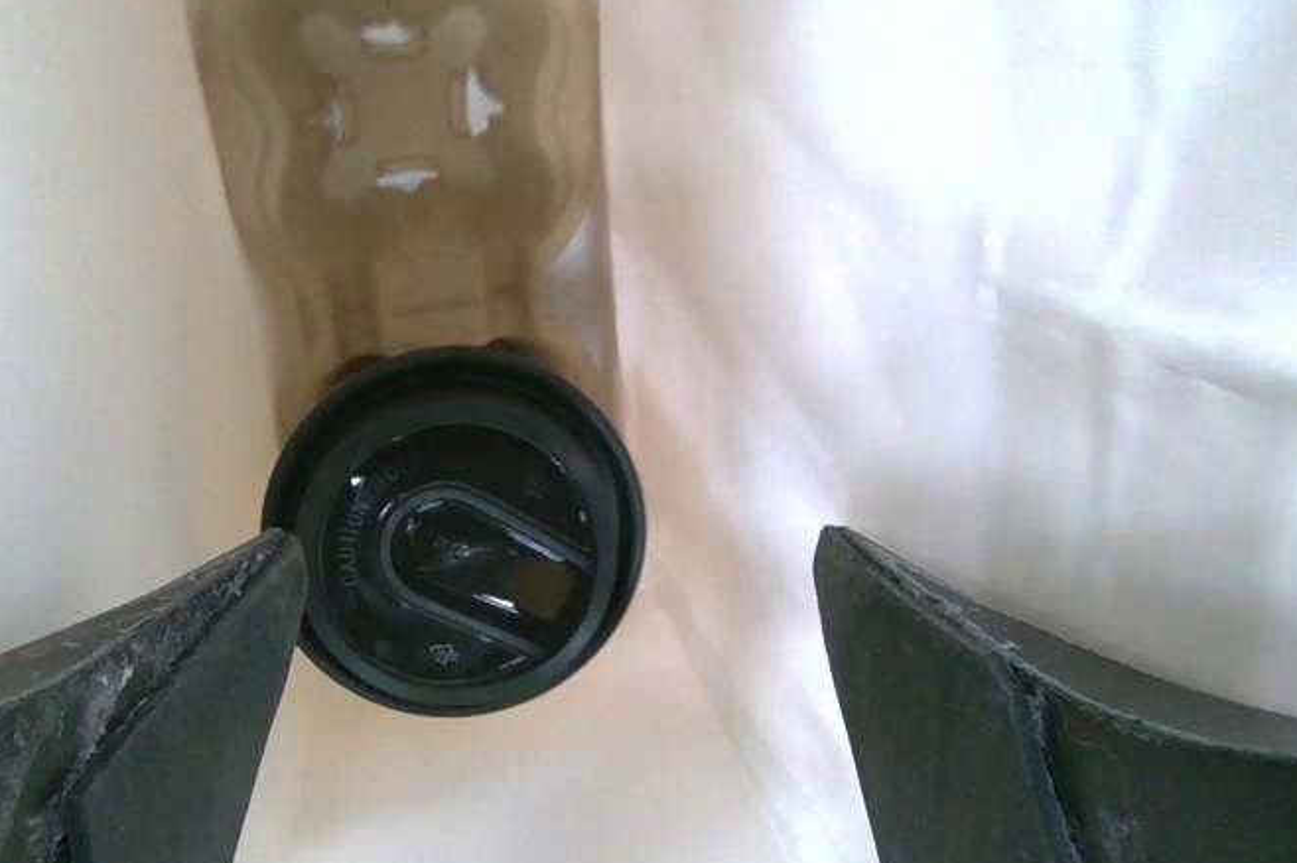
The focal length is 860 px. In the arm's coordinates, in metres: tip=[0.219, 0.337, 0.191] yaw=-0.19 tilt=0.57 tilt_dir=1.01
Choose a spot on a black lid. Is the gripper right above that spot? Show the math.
Black lid: pixel (456, 499)
Spot straight below the gripper: (519, 455)
Error right in the image ≈ -0.015 m
Error up in the image ≈ -0.009 m
Image right, in the arm's axes = (cos(yaw), sin(yaw)) = (cos(-0.19), sin(-0.19)) = (0.982, -0.189)
Image up, in the arm's axes = (-sin(yaw), cos(yaw)) = (0.189, 0.982)
Move = error right * image right + error up * image up = -0.015 * (0.982, -0.189) + (-0.009) * (0.189, 0.982) = (-0.016, -0.006) m
Goal = tip + move = (0.219, 0.337) + (-0.016, -0.006) = (0.203, 0.331) m
Distance to move = sqrt((-0.016)^2 + (-0.006)^2) = 0.017 m
Lined up (within 0.02 m)? 0.017 < 0.02, so yes
